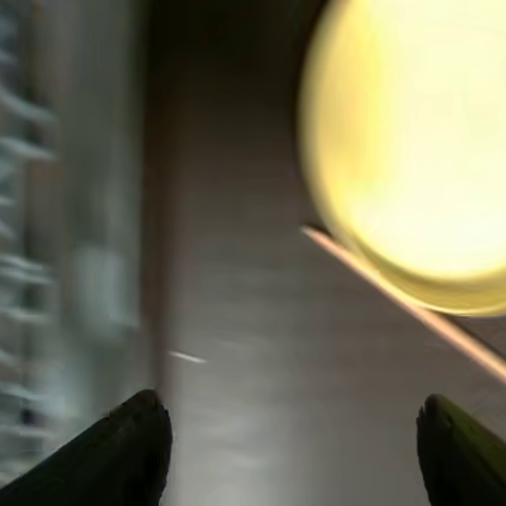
(1) How long is a straight line from the fingertips to the chopstick?
Solution: About 18.8 cm
(2) How long is a straight line from the fingertips to the plate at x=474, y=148?
Solution: About 19.6 cm
